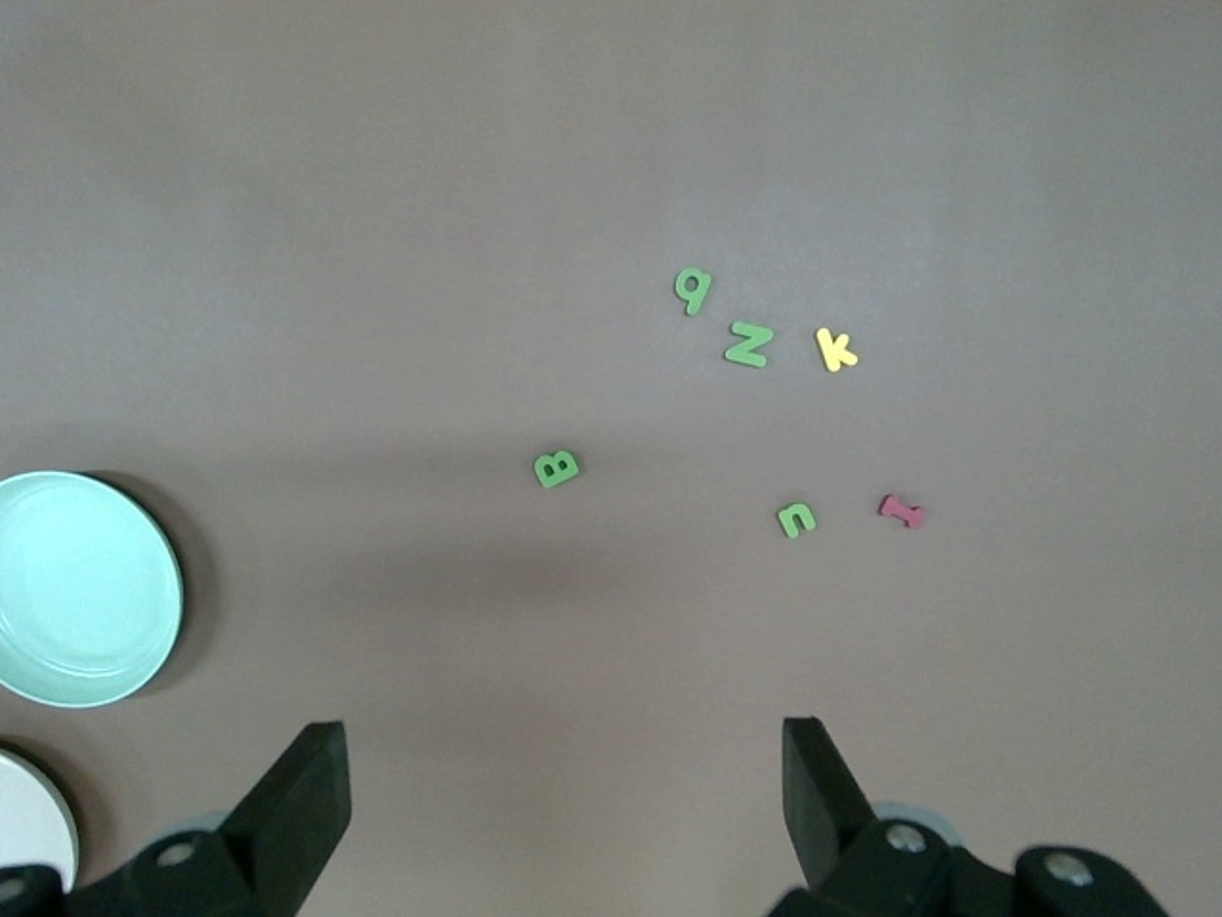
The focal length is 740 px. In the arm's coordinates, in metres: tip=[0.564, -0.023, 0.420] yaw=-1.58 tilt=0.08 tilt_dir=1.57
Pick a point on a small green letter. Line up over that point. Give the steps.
Small green letter: at (554, 467)
Spot straight below the gripper: (639, 474)
Error right in the image ≈ -0.066 m
Error up in the image ≈ 0.006 m
Image right, in the arm's axes = (cos(yaw), sin(yaw)) = (cos(-1.58), sin(-1.58)) = (-0.009, -1.000)
Image up, in the arm's axes = (-sin(yaw), cos(yaw)) = (1.000, -0.009)
Move = error right × image right + error up × image up = -0.066 × (-0.009, -1.000) + 0.006 × (1.000, -0.009) = (0.007, 0.066) m
New position = tip + move = (0.564, -0.023) + (0.007, 0.066) = (0.571, 0.043) m
Distance to move = √(0.007² + 0.066²) = 0.066 m
Lined up before the move (within 0.02 m)? 0.066 ≥ 0.02, so no
